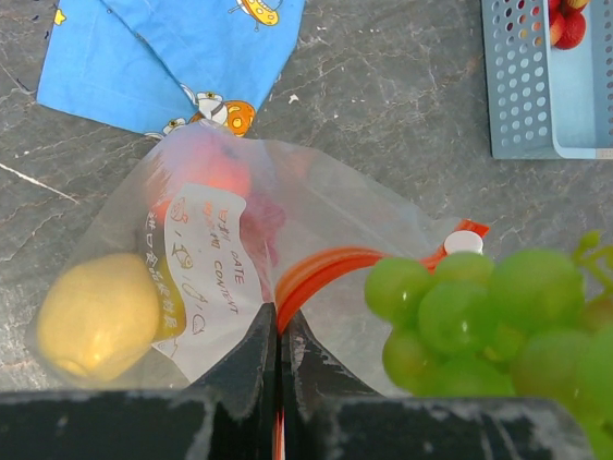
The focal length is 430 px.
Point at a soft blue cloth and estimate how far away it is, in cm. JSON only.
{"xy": [135, 63], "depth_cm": 33.9}
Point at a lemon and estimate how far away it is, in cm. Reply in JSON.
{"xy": [99, 312], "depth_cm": 27.3}
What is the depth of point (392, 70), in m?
0.437
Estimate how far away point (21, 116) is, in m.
0.312
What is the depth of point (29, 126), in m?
0.314
